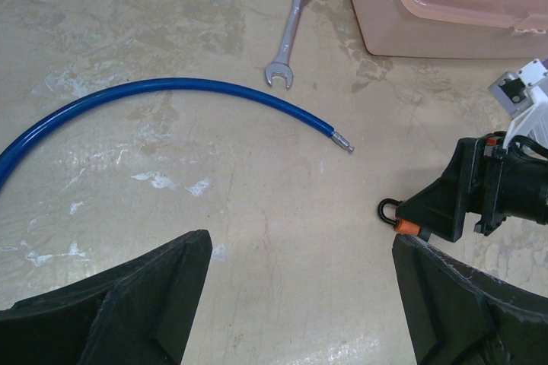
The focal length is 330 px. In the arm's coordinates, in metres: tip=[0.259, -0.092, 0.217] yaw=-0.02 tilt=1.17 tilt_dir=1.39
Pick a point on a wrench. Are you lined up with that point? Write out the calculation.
Wrench: at (278, 68)
Spot straight below the gripper: (237, 264)
Gap right in the picture ≈ 0.029 m
Gap up in the picture ≈ 0.231 m
Picture right, in the arm's axes = (cos(yaw), sin(yaw)) = (cos(-0.02), sin(-0.02)) = (1.000, -0.020)
Picture up, in the arm's axes = (-sin(yaw), cos(yaw)) = (0.020, 1.000)
Move = gap right × picture right + gap up × picture up = 0.029 × (1.000, -0.020) + 0.231 × (0.020, 1.000) = (0.034, 0.230) m
New position = tip + move = (0.259, -0.092) + (0.034, 0.230) = (0.293, 0.138) m
Distance to move = √(0.034² + 0.230²) = 0.232 m
Lined up (within 0.02 m)? 0.232 ≥ 0.02, so no
